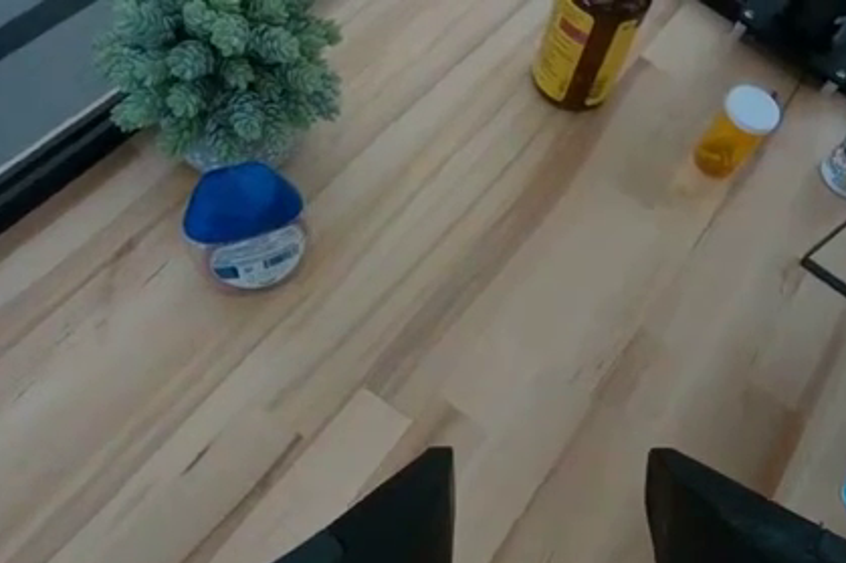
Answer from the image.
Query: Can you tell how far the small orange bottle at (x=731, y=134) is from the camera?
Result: 534 millimeters
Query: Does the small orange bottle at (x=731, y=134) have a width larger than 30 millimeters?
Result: yes
